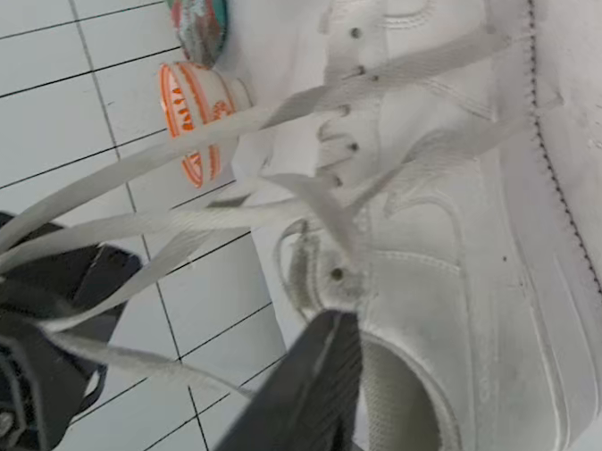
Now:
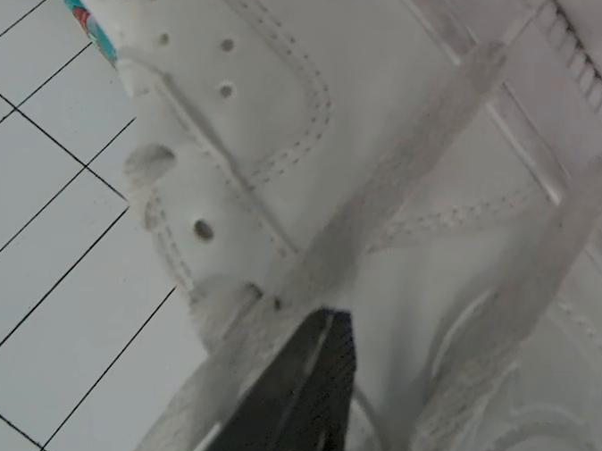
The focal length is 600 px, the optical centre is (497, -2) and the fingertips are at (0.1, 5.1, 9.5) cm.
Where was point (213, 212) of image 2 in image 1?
[363, 27]
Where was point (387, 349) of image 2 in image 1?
[402, 128]
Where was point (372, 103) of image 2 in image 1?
[447, 26]
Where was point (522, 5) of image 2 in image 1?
[521, 30]
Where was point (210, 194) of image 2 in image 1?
[367, 19]
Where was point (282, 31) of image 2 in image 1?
out of view
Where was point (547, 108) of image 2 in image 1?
[508, 81]
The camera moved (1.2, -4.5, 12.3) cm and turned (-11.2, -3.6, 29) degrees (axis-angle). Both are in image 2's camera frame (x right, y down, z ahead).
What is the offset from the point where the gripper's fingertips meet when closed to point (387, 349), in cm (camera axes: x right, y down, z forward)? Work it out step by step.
In image 1: (402, 128)
Lens distortion: small
Corrected for the turn = (402, 128) rotated by (11.2, 3.6, -29) degrees = (485, 32)
Shift in y = 32 - 349 = -317 px
Pixels from centre = 32 - (-2) = 34 px
Depth = (focal length * move down - pixels from centre * move ahead) / shift = (600 * (-4.5) - 34 * 12.3) / (-317) = (-2700 - 418.2) / (-317) = -3118.2 / (-317) = 9.8 cm
Right of the camera ≈ -1.8 cm
Down from the camera ≈ 5.4 cm
Offset = (right, down, depth) - fingertips = (-1.8, 5.4, 9.8) - (0.1, 5.1, 9.5) = (-1.9, 0.3, 0.3) cm
Would the fingertips close on that exact spot? yes
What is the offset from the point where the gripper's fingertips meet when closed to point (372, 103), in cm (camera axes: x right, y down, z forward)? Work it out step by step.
In image 1: (447, 26)
Lens distortion: small
Corrected for the turn = (447, 26) rotated by (11.2, 3.6, -29) degrees = (474, -75)
Shift in y = -75 - 103 = -178 px
Pixels from centre = -75 - (-2) = -73 px
Depth = (focal length * move down - pixels from centre * move ahead) / shift = (600 * (-4.5) - (-73) * 12.3) / (-178) = (-2700 - (-897.9)) / (-178) = -1802.1 / (-178) = 10.1 cm
Right of the camera ≈ -2.1 cm
Down from the camera ≈ 1.6 cm
Offset = (right, down, depth) - fingertips = (-2.1, 1.6, 10.1) - (0.1, 5.1, 9.5) = (-2.2, -3.5, 0.6) cm
Would the fingertips close on that exact spot? no
